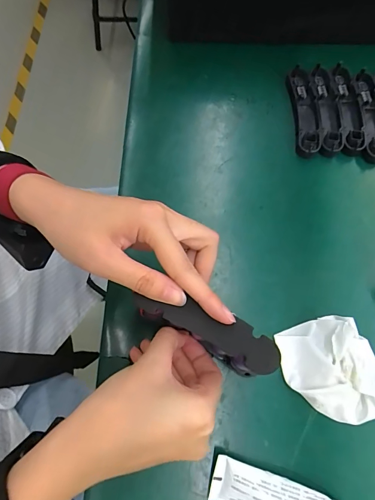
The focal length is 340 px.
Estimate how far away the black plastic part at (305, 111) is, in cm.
41.1
